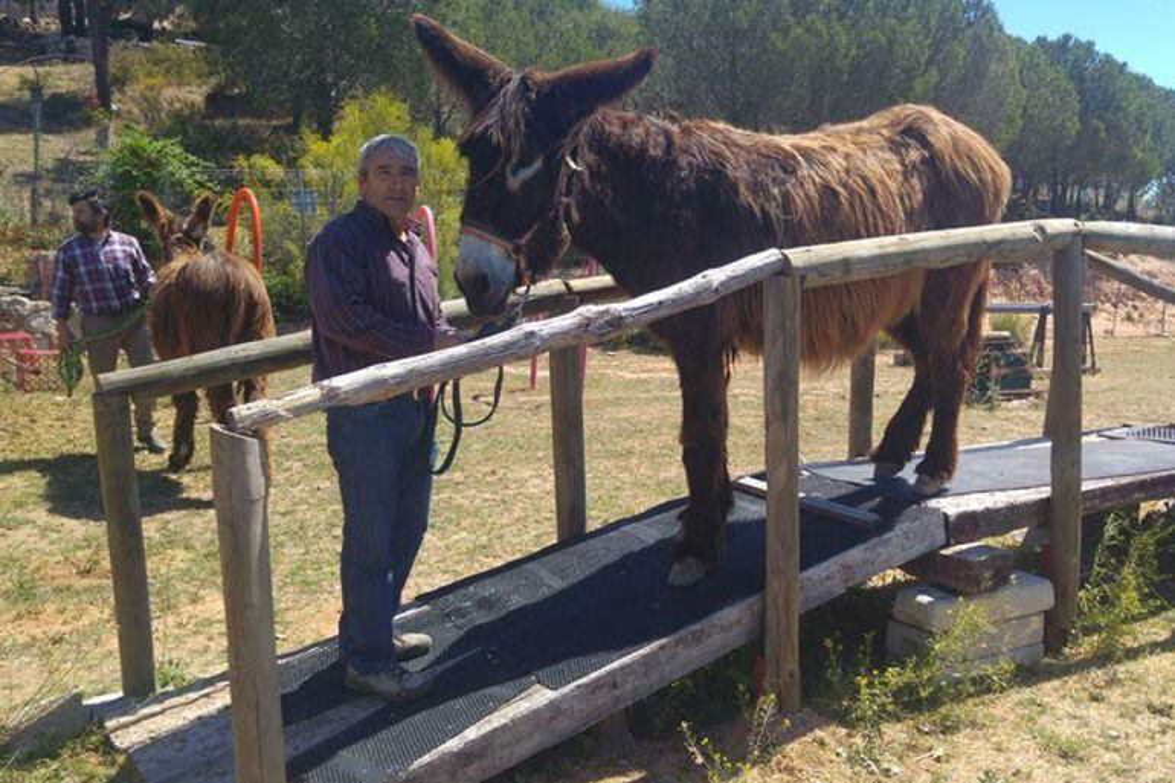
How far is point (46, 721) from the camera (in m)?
3.338
